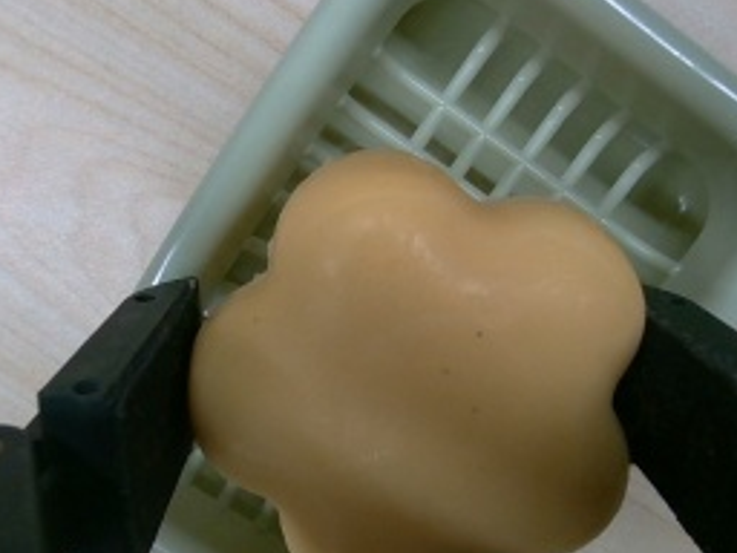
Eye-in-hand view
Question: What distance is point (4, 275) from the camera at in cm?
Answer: Approximately 13.3 centimeters.

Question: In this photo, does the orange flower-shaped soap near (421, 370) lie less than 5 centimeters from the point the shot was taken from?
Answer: No

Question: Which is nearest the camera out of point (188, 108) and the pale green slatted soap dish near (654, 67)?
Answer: The nearer one is the pale green slatted soap dish near (654, 67).

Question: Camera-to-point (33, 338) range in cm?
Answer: About 13.6 centimeters from the camera.

